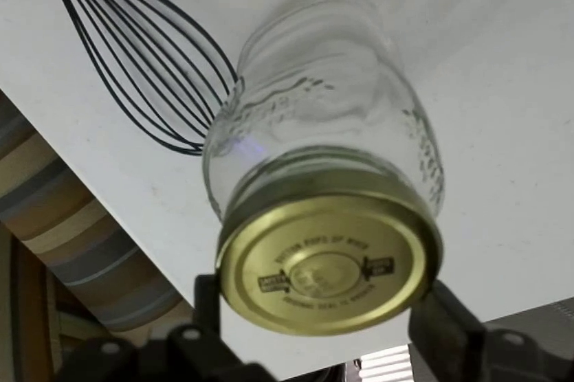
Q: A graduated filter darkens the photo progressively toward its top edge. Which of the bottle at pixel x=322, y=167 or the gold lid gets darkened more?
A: the bottle
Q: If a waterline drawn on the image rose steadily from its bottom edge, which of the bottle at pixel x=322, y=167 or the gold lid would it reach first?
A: the gold lid
